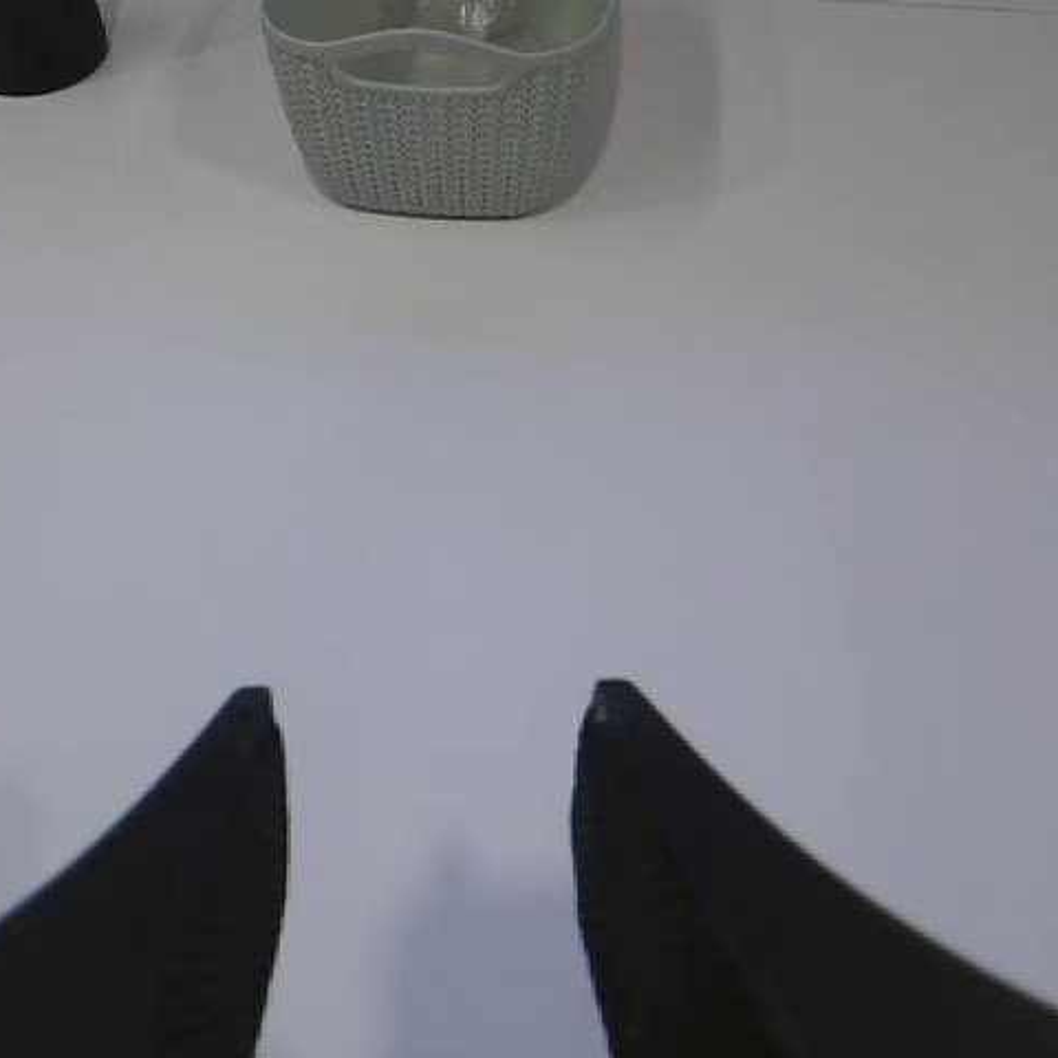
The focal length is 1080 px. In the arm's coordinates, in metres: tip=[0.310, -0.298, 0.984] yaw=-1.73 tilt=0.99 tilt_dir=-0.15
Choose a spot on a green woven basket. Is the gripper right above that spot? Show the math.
Green woven basket: at (441, 120)
Where the gripper would land: (421, 987)
Error right in the picture ~ 0.012 m
Error up in the picture ~ 0.334 m
Picture right, in the arm's axes = (cos(yaw), sin(yaw)) = (cos(-1.73), sin(-1.73)) = (-0.159, -0.987)
Picture up, in the arm's axes = (-sin(yaw), cos(yaw)) = (0.987, -0.159)
Move = error right * picture right + error up * picture up = 0.012 * (-0.159, -0.987) + 0.334 * (0.987, -0.159) = (0.328, -0.065) m
New position = tip + move = (0.310, -0.298) + (0.328, -0.065) = (0.638, -0.363) m
Length of the move = sqrt(0.328**2 + (-0.065)**2) = 0.334 m
Lined up (within 0.02 m)? 0.334 >= 0.02, so no
